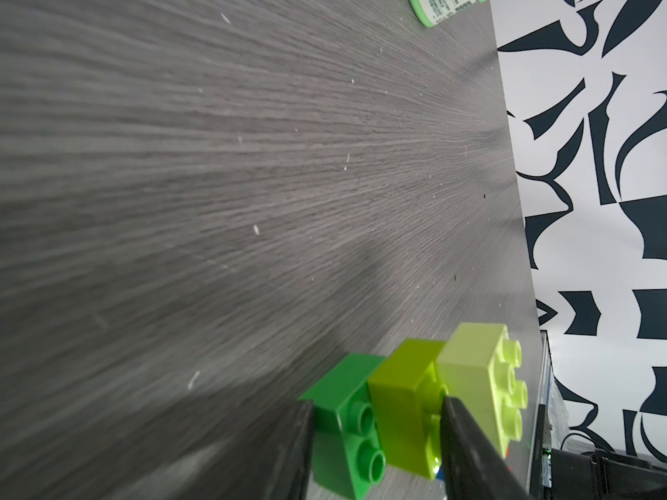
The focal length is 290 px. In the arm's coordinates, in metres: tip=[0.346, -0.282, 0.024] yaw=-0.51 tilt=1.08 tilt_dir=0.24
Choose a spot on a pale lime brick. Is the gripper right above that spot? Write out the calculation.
Pale lime brick: pixel (482, 380)
Going straight down, the gripper lands at: (367, 418)
Gap right in the image: about 0.012 m
Gap up in the image: about 0.013 m
Image right, in the arm's axes = (cos(yaw), sin(yaw)) = (cos(-0.51), sin(-0.51)) = (0.873, -0.488)
Image up, in the arm's axes = (-sin(yaw), cos(yaw)) = (0.488, 0.873)
Move = gap right * image right + gap up * image up = 0.012 * (0.873, -0.488) + 0.013 * (0.488, 0.873) = (0.017, 0.005) m
Goal = tip + move = (0.346, -0.282) + (0.017, 0.005) = (0.363, -0.277) m
Length of the move = sqrt(0.017^2 + 0.005^2) = 0.018 m
Lined up (within 0.02 m)? 0.018 < 0.02, so yes
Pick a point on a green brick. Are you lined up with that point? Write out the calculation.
Green brick: pixel (347, 435)
Going straight down, the gripper lands at: (367, 418)
Gap right in the image: about -0.015 m
Gap up in the image: about 0.000 m
Image right, in the arm's axes = (cos(yaw), sin(yaw)) = (cos(-0.51), sin(-0.51)) = (0.873, -0.488)
Image up, in the arm's axes = (-sin(yaw), cos(yaw)) = (0.488, 0.873)
Move = gap right * image right + gap up * image up = -0.015 * (0.873, -0.488) + 0.000 * (0.488, 0.873) = (-0.013, 0.007) m
Goal = tip + move = (0.346, -0.282) + (-0.013, 0.007) = (0.333, -0.275) m
Length of the move = sqrt((-0.013)^2 + 0.007^2) = 0.015 m
Lined up (within 0.02 m)? 0.015 < 0.02, so yes
